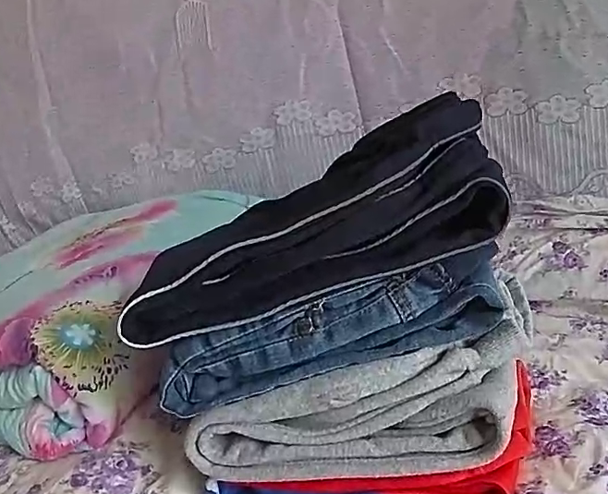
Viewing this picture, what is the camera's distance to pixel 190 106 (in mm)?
772

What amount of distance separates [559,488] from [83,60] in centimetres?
82.1

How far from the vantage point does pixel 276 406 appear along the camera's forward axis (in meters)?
0.34

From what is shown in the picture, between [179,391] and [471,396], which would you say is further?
[179,391]

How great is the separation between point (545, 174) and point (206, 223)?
39.3 centimetres

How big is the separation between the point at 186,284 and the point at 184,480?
0.515 ft

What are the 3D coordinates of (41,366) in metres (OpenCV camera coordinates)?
(-0.225, 0.080, 0.438)

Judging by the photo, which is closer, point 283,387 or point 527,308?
point 283,387

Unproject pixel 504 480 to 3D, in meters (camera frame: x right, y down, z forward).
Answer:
(0.123, 0.144, 0.317)

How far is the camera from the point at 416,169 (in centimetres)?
32.9

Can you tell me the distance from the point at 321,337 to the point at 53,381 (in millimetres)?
247

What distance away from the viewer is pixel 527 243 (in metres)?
0.59

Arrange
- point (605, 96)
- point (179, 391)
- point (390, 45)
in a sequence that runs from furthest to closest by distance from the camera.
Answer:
point (390, 45)
point (605, 96)
point (179, 391)

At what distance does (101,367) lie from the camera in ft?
1.45

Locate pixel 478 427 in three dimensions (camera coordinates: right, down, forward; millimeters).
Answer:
(106, 110, 326)

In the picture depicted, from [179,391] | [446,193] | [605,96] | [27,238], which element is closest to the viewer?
[446,193]

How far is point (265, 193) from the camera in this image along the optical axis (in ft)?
2.57

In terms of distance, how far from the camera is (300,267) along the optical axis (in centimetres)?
32.3

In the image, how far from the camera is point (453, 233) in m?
0.31

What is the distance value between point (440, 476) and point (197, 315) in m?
0.18

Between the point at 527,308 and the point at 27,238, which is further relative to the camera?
the point at 27,238

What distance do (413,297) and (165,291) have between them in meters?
0.15

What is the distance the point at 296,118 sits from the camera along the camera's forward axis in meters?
0.74
